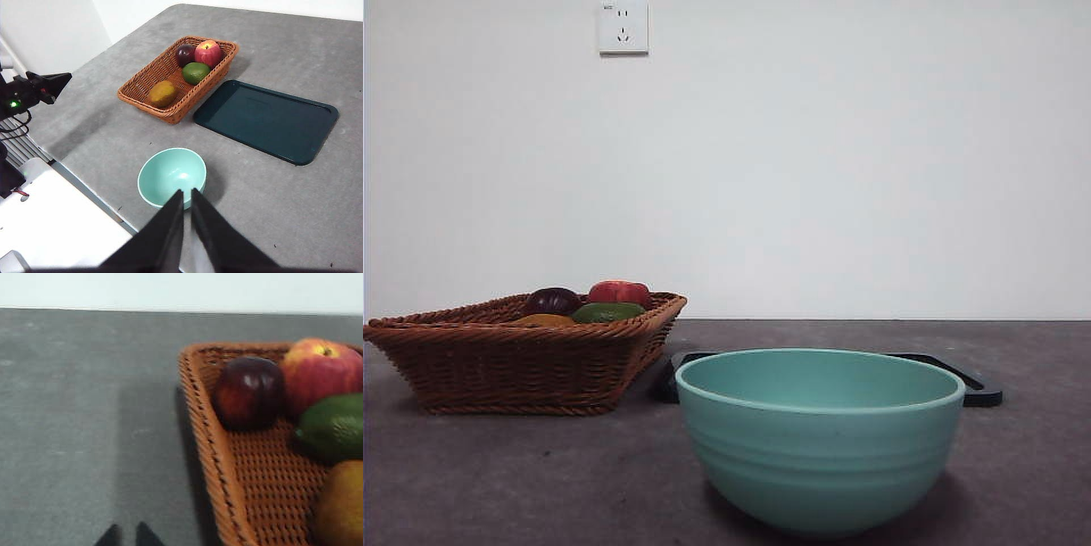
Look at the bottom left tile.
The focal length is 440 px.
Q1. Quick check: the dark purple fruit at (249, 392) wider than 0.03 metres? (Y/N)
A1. Y

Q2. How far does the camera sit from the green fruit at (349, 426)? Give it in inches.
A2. It's about 13.3 inches away.

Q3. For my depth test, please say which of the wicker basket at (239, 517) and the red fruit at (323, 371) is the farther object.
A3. It would be the red fruit.

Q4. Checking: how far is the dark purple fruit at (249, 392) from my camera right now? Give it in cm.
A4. That's 37.7 centimetres.

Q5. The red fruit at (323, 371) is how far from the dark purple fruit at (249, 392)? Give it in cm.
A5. Looks like 6.4 centimetres.

